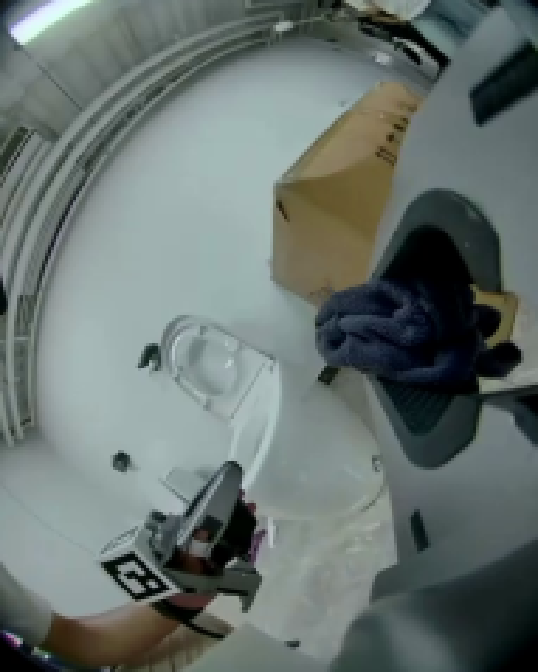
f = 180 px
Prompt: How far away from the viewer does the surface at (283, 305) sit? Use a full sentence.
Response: Looking through the camera, the surface at (283, 305) is about 102.1cm away.

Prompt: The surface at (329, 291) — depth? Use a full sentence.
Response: From the lens, the surface at (329, 291) is about 52.9cm away.

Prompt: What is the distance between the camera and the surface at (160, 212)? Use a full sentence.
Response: Seen from the camera, the surface at (160, 212) lies at a depth of 92.9cm.

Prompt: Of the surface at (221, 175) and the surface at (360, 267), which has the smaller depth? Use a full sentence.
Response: Checking the surface at (221, 175) against the surface at (360, 267), the one with less depth is the surface at (360, 267).

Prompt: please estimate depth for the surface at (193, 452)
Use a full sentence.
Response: Along the camera's viewing axis, the surface at (193, 452) is 114.4cm out.

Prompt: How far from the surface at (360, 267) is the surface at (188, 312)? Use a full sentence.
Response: From the surface at (188, 312) to the surface at (360, 267) it is 97.3cm.

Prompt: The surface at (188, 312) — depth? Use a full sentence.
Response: By my estimate, the surface at (188, 312) is 102.0cm from the camera.

